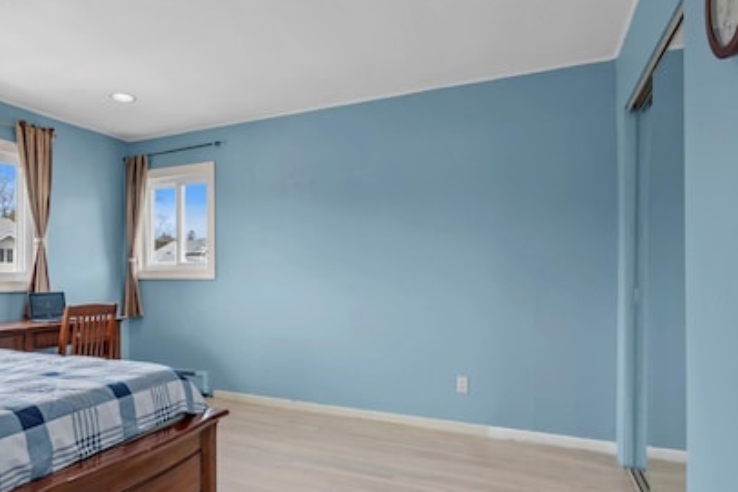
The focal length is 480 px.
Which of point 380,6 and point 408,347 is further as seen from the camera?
point 408,347

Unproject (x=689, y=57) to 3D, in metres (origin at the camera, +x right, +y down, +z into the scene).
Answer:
(1.03, -0.61, 1.81)

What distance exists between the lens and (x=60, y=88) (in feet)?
11.0

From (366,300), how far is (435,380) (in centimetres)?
79

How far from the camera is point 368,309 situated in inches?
150

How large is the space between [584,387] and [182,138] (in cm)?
390

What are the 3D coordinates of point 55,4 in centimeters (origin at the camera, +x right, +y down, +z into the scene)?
(-159, -122, 232)

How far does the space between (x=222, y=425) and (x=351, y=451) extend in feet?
3.60

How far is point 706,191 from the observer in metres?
1.61

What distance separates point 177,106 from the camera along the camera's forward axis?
3.84 meters

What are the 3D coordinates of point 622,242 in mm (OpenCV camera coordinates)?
(1472, -5, 3137)

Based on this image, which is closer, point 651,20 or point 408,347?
point 651,20

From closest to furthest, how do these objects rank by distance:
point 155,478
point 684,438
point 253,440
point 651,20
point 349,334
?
1. point 155,478
2. point 684,438
3. point 651,20
4. point 253,440
5. point 349,334

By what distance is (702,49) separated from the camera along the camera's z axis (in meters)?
1.68

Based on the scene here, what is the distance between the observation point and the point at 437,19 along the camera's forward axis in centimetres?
275

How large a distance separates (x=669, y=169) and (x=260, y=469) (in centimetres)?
259

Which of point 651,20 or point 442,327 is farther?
point 442,327

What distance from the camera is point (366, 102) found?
392cm

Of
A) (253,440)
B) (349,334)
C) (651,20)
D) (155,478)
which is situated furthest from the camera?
(349,334)

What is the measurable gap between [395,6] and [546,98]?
54.8 inches

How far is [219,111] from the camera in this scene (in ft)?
13.2

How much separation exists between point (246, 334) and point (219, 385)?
57 cm

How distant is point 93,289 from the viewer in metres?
4.22
